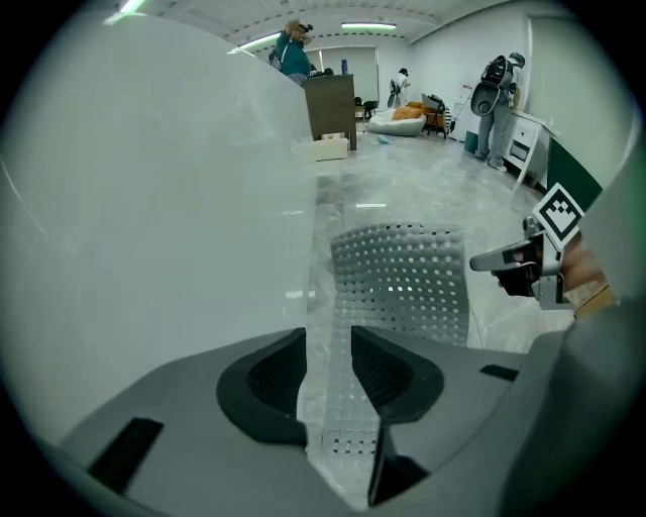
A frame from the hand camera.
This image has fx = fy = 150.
Estimate the camera's range to the spot at [337, 287]. Give it in millimetres.
477
Give me the depth of the spot at [206, 243]. Give it in millimetres.
126
Find the distance between the spot at [282, 202] and the camera. Give it in millimetres.
335
